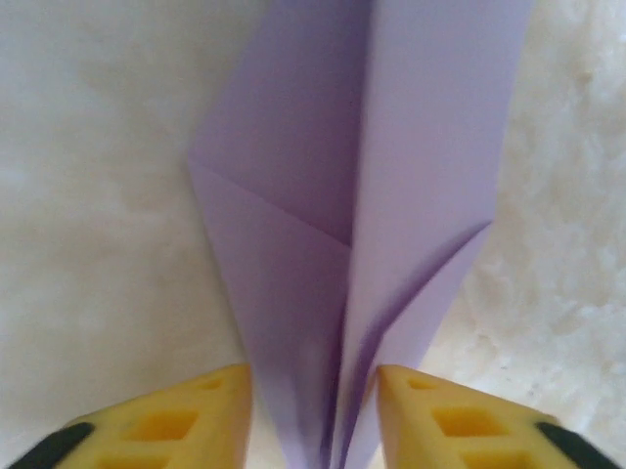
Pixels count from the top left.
How far back from the lens is the paper plane at column 363, row 195 (inches)? Reply in plain English. Answer: Around 4.3 in.
Give an estimate of the distance between the spot at column 589, row 308 and the paper plane at column 363, row 195. (Unit: inches) Reply in plain English. Answer: Looks like 6.5 in.
Kindly provide the distance between the spot at column 51, row 18 and the spot at column 603, row 343. (Unit: inches) Reply in plain English. Answer: approx 10.9 in
